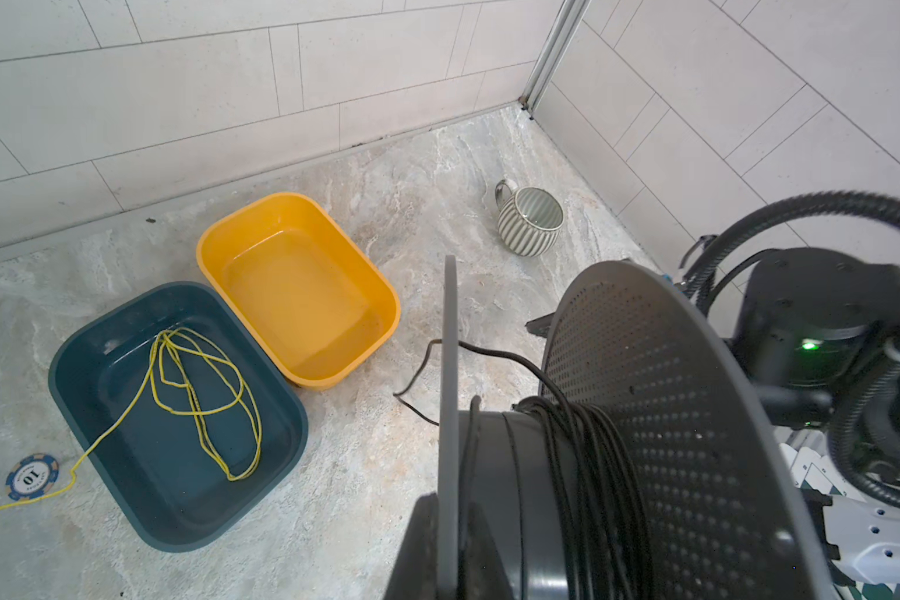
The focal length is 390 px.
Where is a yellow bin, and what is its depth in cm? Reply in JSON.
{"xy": [309, 293], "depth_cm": 53.9}
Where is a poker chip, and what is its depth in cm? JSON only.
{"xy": [33, 476], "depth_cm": 38.6}
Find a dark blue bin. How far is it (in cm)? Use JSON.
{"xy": [180, 503], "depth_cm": 40.3}
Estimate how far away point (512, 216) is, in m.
0.620
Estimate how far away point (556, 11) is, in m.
0.744
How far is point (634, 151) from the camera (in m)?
0.761
